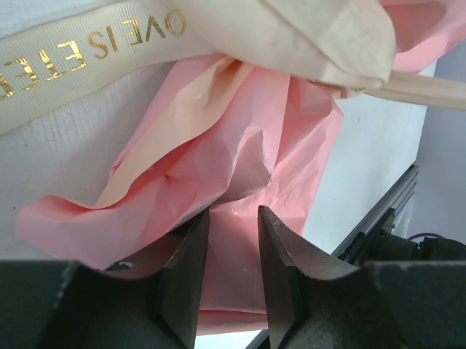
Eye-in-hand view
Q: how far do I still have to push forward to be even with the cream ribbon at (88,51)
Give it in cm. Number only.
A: 2.7
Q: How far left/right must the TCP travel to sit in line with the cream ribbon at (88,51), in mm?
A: left 53
